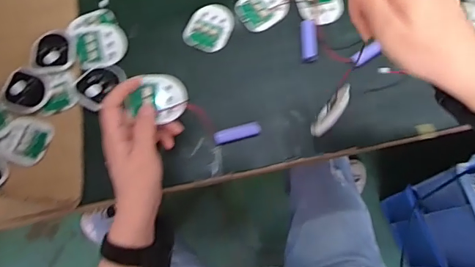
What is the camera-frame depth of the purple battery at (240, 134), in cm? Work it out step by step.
Opposite edges: (214, 139), (261, 126)
Actual span across the view ≈ 5.5 cm
Span in pixels = sqrt((261 - 214)^2 + (139 - 126)^2) = 49 px
Focal length ≈ 420 px
Depth = focal length * actual span / span in pixels = 420 * 5.5 / 49 = 47.1 cm
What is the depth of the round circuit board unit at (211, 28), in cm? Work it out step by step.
Opposite edges: (220, 4), (200, 50)
Actual span across the view ≈ 6.2 cm
Span in pixels = sqrt((220 - 200)^2 + (50 - 4)^2) = 50 px
Depth = focal length * actual span / span in pixels = 420 * 6.2 / 50 = 52.1 cm
